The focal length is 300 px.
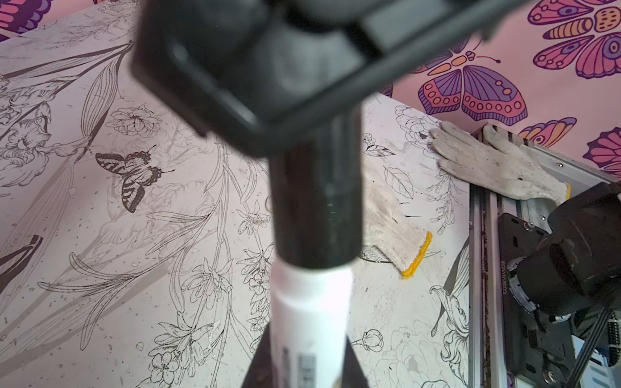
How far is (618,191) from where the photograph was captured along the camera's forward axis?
0.262 m

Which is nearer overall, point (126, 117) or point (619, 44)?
point (126, 117)

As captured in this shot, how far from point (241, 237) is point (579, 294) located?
0.343 metres

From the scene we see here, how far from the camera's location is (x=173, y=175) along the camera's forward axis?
35.6cm

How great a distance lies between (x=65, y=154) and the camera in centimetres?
33.7

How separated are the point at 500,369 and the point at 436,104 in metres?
0.423

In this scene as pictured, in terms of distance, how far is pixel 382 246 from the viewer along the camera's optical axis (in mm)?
364

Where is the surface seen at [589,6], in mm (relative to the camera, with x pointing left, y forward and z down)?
(-390, 411, -246)

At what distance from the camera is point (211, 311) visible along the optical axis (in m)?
0.287

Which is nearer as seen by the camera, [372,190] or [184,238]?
[184,238]

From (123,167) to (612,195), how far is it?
486 millimetres

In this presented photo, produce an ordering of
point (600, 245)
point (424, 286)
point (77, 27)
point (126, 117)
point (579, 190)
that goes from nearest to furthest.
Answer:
1. point (600, 245)
2. point (424, 286)
3. point (126, 117)
4. point (77, 27)
5. point (579, 190)

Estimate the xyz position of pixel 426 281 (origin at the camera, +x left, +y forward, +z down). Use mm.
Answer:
(-133, 359, 93)

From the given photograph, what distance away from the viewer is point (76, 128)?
35.9cm

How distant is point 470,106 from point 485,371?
16.62 inches

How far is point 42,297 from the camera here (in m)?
0.260

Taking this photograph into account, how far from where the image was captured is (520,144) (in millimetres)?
556
